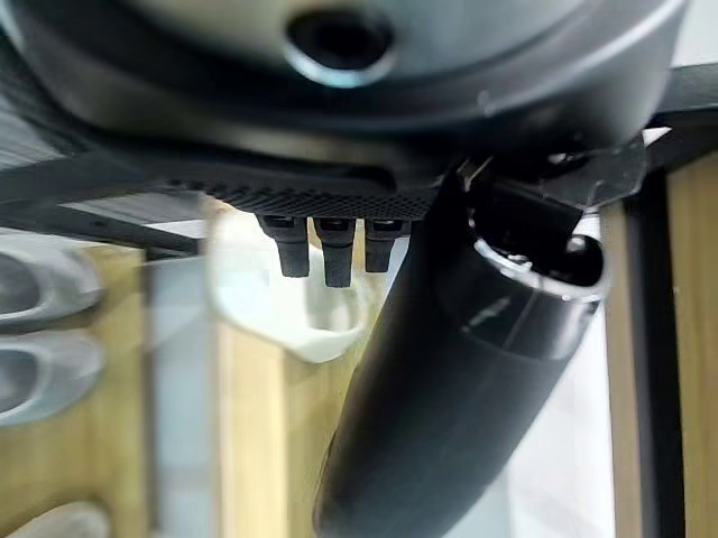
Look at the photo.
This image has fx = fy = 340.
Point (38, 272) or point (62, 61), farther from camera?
Point (38, 272)
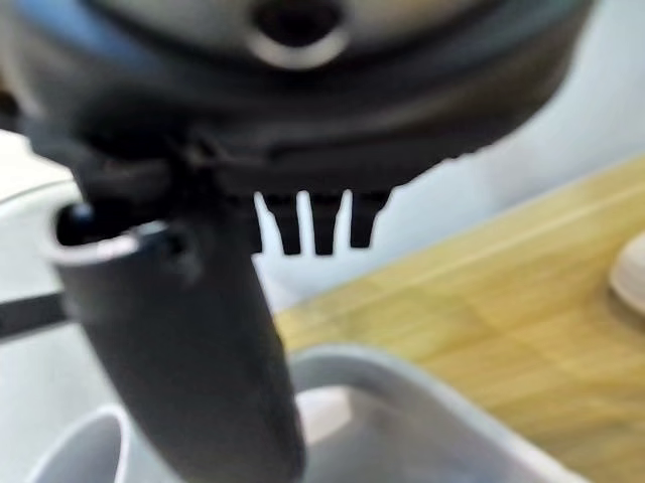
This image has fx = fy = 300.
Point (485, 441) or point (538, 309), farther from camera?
Point (538, 309)
